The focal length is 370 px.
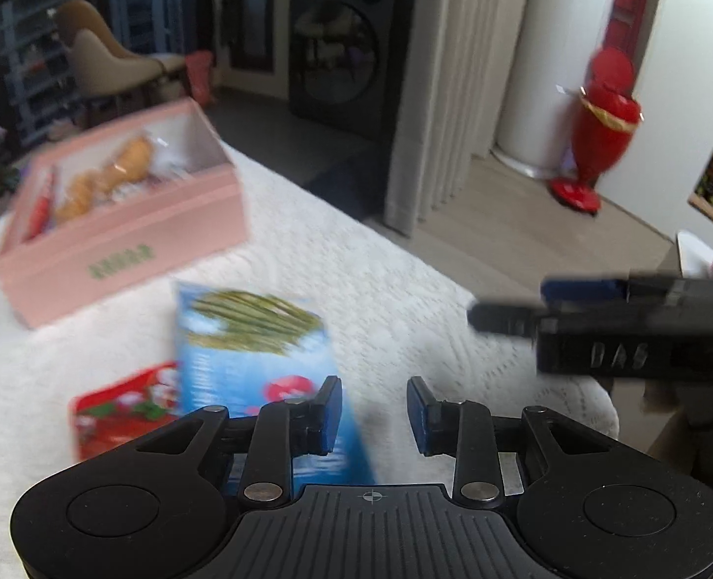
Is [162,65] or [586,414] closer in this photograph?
[586,414]

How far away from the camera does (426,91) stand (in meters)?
0.768

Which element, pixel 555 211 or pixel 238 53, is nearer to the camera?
pixel 555 211

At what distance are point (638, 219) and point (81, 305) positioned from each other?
1.923 meters

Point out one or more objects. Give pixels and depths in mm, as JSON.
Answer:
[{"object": "open pink cardboard box", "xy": [124, 208], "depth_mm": 197}, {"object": "flat blue snack bag", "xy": [252, 351], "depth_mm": 173}, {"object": "red packet", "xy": [119, 410], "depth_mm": 159}]

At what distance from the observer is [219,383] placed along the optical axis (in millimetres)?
157

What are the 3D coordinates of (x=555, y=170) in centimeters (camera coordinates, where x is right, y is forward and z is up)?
(87.8, 141.1, 53.5)

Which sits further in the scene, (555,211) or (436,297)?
(555,211)

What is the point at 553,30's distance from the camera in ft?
3.261

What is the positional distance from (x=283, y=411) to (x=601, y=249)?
4.610 feet

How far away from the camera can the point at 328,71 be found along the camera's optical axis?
145.2cm

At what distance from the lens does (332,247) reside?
27.4cm

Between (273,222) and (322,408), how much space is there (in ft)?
0.713

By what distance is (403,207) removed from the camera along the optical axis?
40.33 inches

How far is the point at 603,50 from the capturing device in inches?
37.22

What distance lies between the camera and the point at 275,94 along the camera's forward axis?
180.9 cm

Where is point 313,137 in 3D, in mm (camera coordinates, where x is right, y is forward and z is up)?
(-193, 1550, 680)

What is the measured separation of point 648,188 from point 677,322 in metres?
1.724
